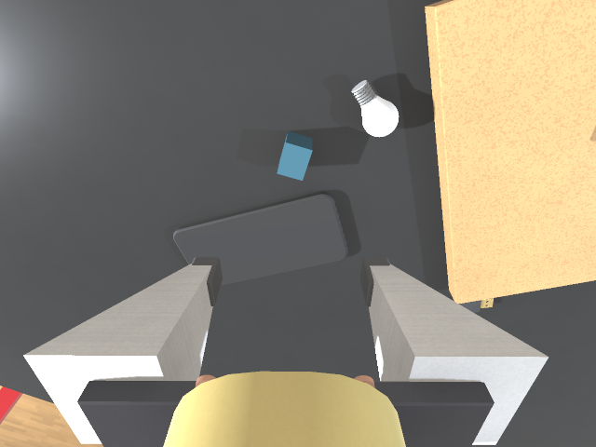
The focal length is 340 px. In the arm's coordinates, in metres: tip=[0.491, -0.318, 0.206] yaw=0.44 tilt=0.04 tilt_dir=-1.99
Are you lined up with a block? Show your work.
Block: pixel (295, 155)
Spot straight below the gripper: (300, 157)
Error right in the picture ≈ -0.003 m
Error up in the picture ≈ 0.000 m
Picture right, in the arm's axes = (cos(yaw), sin(yaw)) = (cos(0.44), sin(0.44)) = (0.905, 0.426)
Picture up, in the arm's axes = (-sin(yaw), cos(yaw)) = (-0.426, 0.905)
Move = error right × picture right + error up × picture up = -0.003 × (0.905, 0.426) + 0.000 × (-0.426, 0.905) = (-0.003, -0.001) m
Target = tip + move = (0.491, -0.318) + (-0.003, -0.001) = (0.488, -0.319) m
Length of the move = √((-0.003)² + (-0.001)²) = 0.003 m
Lined up (within 0.02 m)? 0.003 < 0.02, so yes
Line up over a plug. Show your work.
Plug: pixel (478, 304)
Spot straight below the gripper: (300, 157)
Error right in the picture ≈ 0.171 m
Error up in the picture ≈ -0.156 m
Picture right, in the arm's axes = (cos(yaw), sin(yaw)) = (cos(0.44), sin(0.44)) = (0.905, 0.426)
Picture up, in the arm's axes = (-sin(yaw), cos(yaw)) = (-0.426, 0.905)
Move = error right × picture right + error up × picture up = 0.171 × (0.905, 0.426) + (-0.156) × (-0.426, 0.905) = (0.221, -0.068) m
Target = tip + move = (0.491, -0.318) + (0.221, -0.068) = (0.712, -0.386) m
Length of the move = √(0.221² + (-0.068)²) = 0.231 m
Lined up before moving (within 0.02 m)? 0.231 ≥ 0.02, so no
